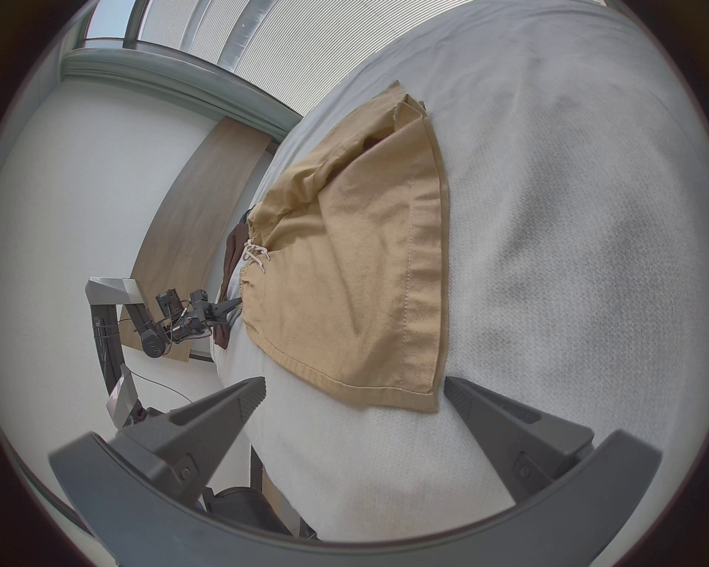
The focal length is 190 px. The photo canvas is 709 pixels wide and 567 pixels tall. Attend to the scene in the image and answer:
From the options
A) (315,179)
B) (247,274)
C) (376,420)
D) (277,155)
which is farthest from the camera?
(277,155)

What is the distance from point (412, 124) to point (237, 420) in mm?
217

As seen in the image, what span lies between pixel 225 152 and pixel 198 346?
1.15 meters

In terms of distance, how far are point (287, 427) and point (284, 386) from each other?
0.05 meters

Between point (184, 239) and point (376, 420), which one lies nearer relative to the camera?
point (376, 420)

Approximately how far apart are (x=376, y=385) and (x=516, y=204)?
5.55 inches

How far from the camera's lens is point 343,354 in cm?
15.2

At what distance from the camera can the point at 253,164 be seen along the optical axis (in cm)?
102.6

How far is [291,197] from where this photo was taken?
0.834 feet

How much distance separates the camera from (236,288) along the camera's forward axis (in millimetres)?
469

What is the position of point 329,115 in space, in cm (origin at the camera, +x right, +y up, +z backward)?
(-7.3, 49.4, -44.9)

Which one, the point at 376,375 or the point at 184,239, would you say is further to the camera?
the point at 184,239

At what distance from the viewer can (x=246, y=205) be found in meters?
1.00

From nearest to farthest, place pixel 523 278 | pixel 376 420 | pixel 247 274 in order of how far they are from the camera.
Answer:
pixel 523 278 < pixel 376 420 < pixel 247 274

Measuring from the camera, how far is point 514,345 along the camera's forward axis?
0.07 meters

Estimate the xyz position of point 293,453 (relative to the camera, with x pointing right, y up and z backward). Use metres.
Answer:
(-0.065, -0.184, -0.159)

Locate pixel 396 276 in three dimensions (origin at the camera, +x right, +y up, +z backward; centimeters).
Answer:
(2.8, 0.5, -12.2)

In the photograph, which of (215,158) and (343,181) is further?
(215,158)

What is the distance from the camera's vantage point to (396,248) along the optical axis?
0.425 feet

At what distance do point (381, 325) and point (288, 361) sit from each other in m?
0.14

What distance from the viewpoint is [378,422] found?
10.9cm

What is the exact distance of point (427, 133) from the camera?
0.402 ft

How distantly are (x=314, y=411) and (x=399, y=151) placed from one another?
23.7cm
